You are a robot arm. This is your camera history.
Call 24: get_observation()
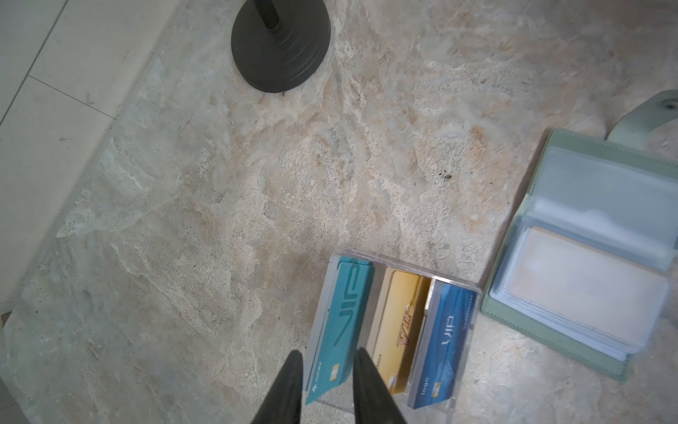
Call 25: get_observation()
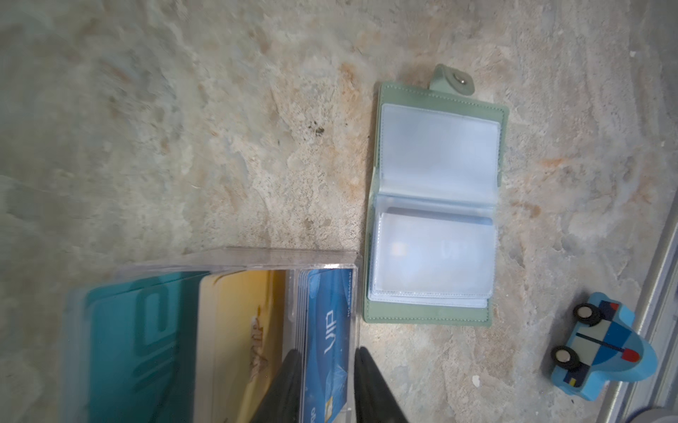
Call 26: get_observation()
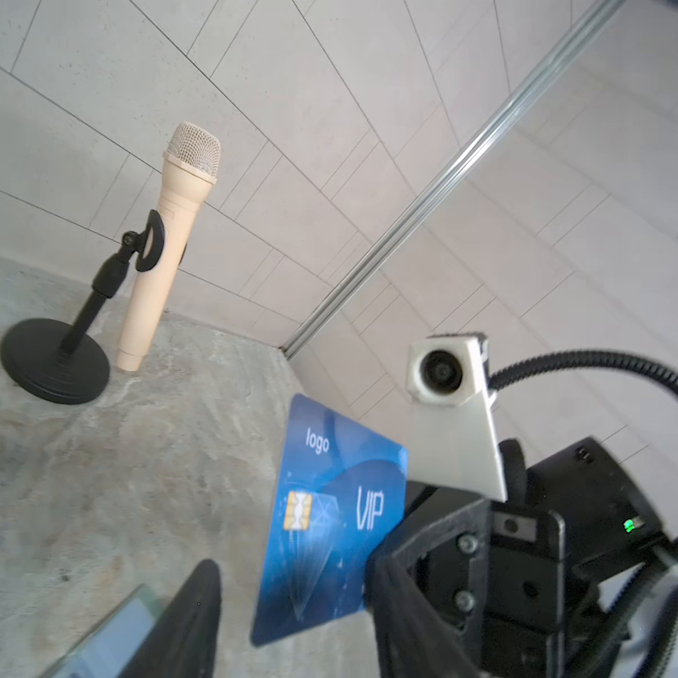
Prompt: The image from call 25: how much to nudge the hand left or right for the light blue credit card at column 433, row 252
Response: The left/right displacement of the light blue credit card at column 433, row 252 relative to the tool tip is 0.077 m right.

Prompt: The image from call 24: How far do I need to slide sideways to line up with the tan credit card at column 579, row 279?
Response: The side-to-side move that centers the gripper on the tan credit card at column 579, row 279 is 0.194 m right.

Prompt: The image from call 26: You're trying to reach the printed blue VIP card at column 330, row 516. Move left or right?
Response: With respect to the fingers, the printed blue VIP card at column 330, row 516 is located on the right.

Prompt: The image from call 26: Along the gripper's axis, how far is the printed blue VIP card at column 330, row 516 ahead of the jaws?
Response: Looking down the gripper's axis, the fingertips are behind the printed blue VIP card at column 330, row 516 by 0.026 m.

